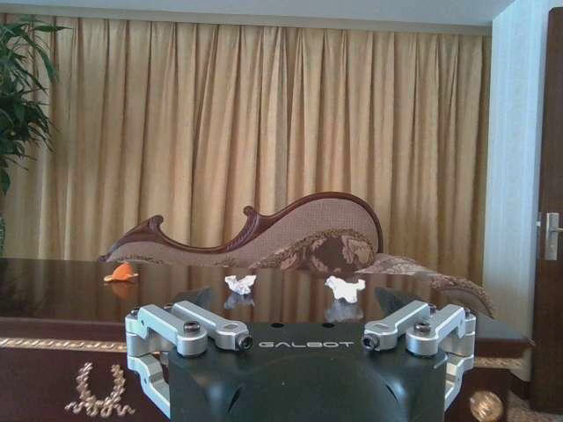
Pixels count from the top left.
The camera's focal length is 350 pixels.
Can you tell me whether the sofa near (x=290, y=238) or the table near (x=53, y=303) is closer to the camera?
The table
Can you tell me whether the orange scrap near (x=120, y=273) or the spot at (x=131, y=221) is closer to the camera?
The orange scrap near (x=120, y=273)
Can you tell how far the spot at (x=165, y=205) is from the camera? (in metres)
Around 2.63 metres
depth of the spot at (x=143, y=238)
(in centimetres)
Around 207 centimetres
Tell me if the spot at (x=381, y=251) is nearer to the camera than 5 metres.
Yes
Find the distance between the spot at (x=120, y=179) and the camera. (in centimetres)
Around 261 centimetres
